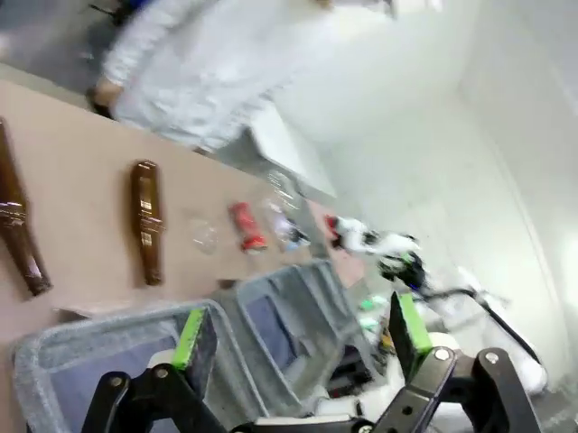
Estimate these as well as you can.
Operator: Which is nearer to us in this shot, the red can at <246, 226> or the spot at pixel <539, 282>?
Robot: The red can at <246, 226>
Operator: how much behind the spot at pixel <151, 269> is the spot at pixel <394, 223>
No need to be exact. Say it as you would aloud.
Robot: Three hundred two centimetres
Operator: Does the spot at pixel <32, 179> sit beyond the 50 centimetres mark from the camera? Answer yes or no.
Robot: No
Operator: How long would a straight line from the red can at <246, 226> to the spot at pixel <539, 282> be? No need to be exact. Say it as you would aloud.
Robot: Three hundred forty-six centimetres
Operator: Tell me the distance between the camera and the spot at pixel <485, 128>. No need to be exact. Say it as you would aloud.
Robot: Three hundred five centimetres
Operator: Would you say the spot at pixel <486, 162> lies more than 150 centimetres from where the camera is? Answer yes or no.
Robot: Yes
